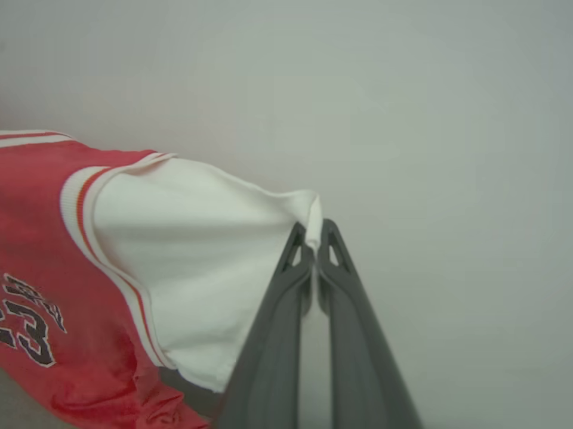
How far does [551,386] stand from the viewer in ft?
0.961

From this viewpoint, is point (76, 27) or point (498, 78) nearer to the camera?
point (498, 78)

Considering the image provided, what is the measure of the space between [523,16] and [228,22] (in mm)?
180

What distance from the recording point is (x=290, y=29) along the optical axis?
0.180m

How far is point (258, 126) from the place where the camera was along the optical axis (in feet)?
0.698

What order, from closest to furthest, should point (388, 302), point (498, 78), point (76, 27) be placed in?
point (498, 78), point (76, 27), point (388, 302)

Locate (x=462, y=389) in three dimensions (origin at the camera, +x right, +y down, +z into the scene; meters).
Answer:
(0.203, 0.204, 0.315)

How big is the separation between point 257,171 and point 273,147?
0.079 ft

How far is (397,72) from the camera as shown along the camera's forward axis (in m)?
0.180

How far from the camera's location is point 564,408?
30.9cm

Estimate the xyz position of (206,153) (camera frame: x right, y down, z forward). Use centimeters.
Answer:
(-6.1, -4.8, 23.0)

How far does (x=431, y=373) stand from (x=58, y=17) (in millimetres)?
459

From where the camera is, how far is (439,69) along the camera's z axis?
0.175 meters

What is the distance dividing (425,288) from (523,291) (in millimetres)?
88

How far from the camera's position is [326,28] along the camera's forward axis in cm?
17.7

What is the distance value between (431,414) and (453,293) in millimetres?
206

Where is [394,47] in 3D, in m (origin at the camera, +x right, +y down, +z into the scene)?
(0.067, -0.105, 0.174)

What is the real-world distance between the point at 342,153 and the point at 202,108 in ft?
0.348

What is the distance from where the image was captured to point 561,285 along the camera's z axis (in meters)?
0.233

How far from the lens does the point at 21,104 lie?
9.43 inches

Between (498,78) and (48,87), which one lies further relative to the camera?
(48,87)

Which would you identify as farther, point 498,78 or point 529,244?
point 529,244

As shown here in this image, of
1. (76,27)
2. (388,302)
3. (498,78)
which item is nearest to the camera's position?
(498,78)
